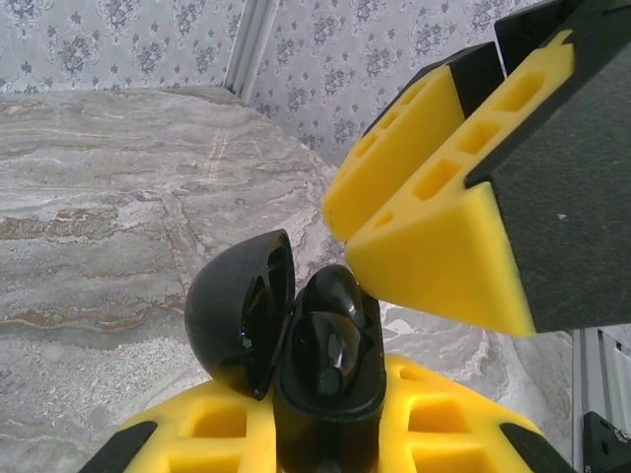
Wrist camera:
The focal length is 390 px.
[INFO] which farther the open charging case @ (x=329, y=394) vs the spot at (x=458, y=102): spot at (x=458, y=102)
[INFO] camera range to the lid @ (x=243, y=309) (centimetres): 6
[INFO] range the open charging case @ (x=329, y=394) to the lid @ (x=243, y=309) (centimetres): 2
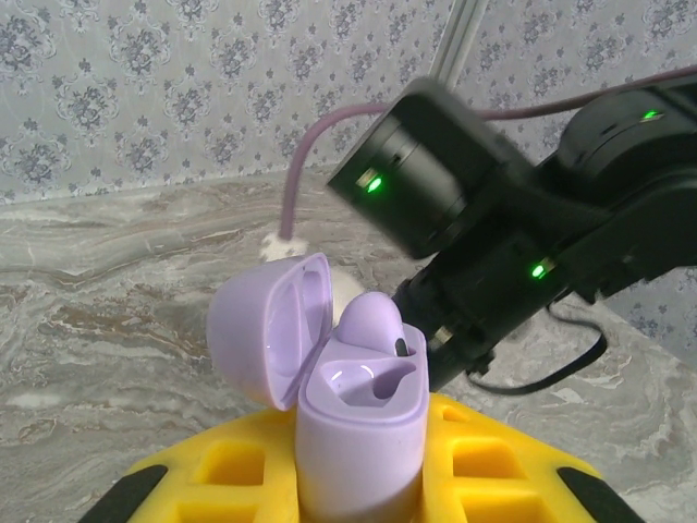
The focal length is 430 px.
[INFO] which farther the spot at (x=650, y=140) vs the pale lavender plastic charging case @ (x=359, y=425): spot at (x=650, y=140)
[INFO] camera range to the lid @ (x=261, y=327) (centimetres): 6
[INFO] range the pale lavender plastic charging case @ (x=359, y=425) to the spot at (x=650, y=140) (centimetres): 15
